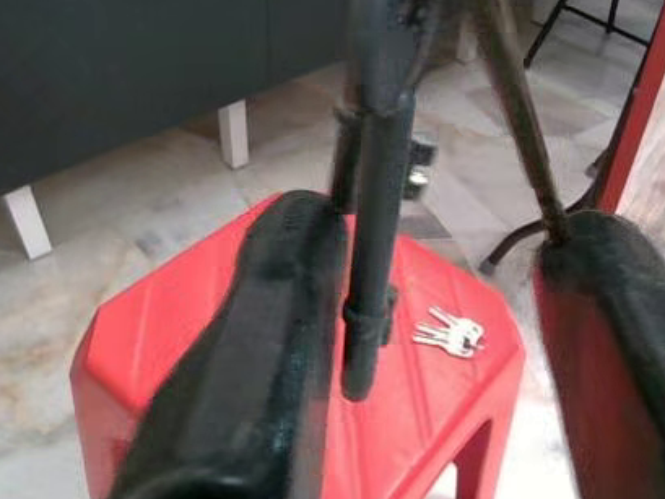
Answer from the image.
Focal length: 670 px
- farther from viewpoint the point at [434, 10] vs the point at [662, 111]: point at [662, 111]
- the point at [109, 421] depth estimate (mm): 514
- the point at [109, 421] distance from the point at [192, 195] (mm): 812
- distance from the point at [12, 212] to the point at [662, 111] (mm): 942
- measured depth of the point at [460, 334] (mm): 504
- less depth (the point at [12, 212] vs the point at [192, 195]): point at [12, 212]
